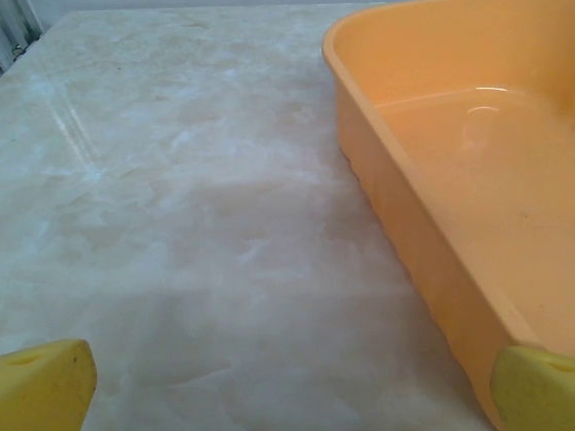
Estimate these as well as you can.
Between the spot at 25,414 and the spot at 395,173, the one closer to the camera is the spot at 25,414.
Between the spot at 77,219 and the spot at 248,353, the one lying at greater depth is the spot at 77,219.
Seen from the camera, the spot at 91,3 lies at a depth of 16.2 inches.
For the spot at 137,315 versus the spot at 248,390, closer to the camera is the spot at 248,390.
